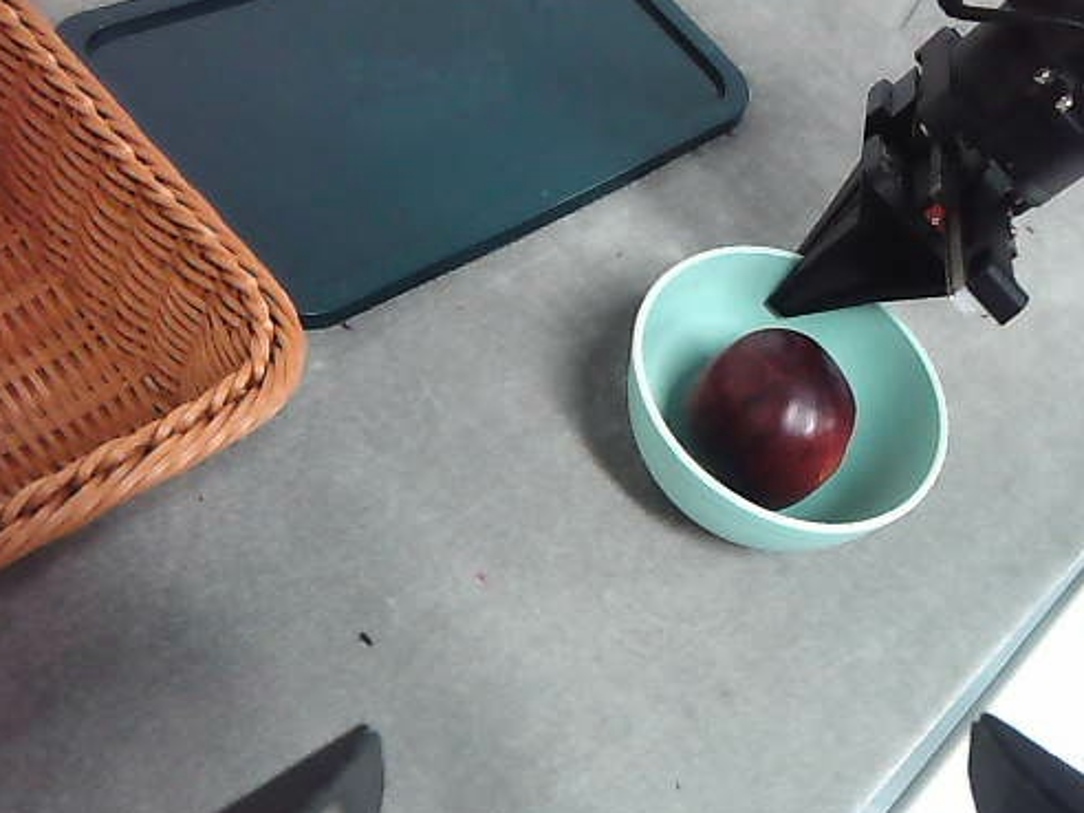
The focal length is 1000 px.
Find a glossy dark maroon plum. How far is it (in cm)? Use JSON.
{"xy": [774, 402], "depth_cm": 34.5}
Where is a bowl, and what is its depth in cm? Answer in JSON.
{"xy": [703, 302], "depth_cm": 39.0}
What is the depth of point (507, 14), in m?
0.464
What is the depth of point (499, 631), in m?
0.338
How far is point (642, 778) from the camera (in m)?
0.331
